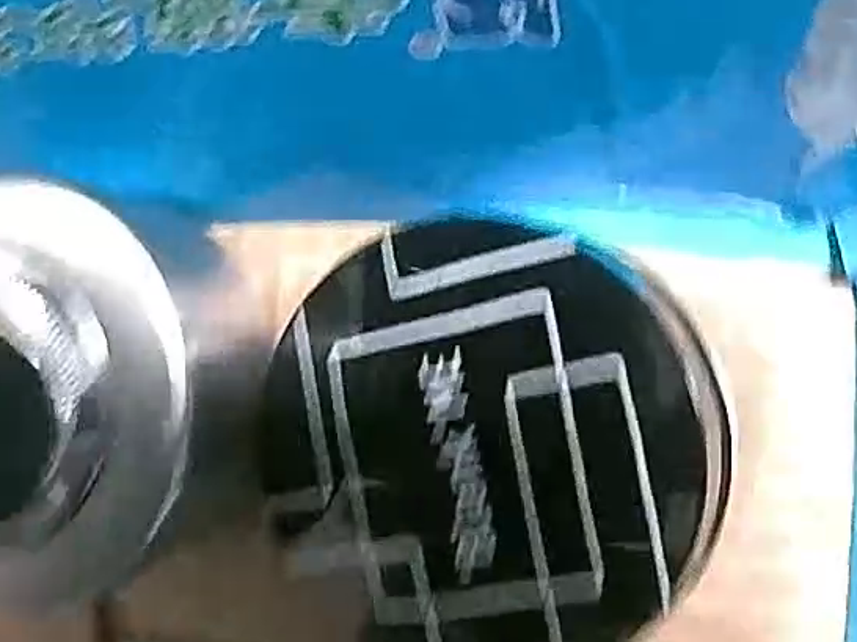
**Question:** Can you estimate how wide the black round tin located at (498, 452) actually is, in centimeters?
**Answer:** about 7.9 cm

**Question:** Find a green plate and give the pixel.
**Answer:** There isn't a green plate in this view.

